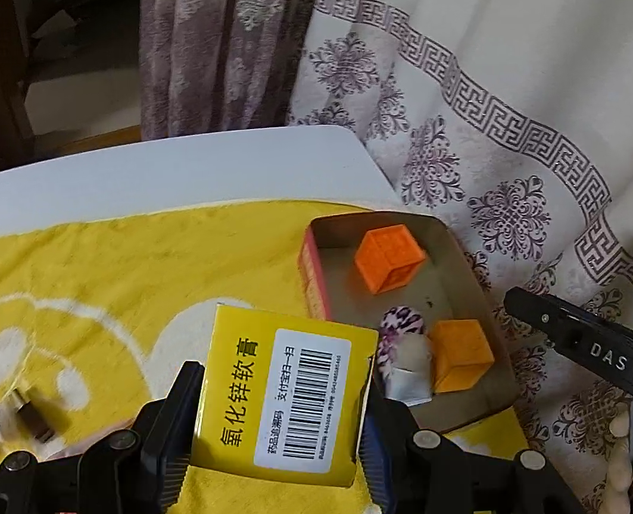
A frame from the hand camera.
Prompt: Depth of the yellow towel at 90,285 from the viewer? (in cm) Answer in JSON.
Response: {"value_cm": 34.8}

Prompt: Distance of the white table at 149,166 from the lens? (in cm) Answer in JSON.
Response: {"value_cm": 48.6}

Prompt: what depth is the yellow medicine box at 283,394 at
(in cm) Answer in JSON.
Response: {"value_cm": 8.6}

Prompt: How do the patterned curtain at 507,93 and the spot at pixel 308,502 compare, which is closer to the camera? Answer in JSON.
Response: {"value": "spot at pixel 308,502"}

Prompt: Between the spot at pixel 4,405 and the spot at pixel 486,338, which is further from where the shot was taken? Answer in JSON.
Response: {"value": "spot at pixel 486,338"}

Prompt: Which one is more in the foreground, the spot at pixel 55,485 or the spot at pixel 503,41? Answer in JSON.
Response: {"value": "spot at pixel 55,485"}

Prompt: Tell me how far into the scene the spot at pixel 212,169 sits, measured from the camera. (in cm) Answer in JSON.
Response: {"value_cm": 50.1}

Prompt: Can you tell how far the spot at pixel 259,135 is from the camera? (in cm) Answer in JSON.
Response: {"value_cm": 57.3}

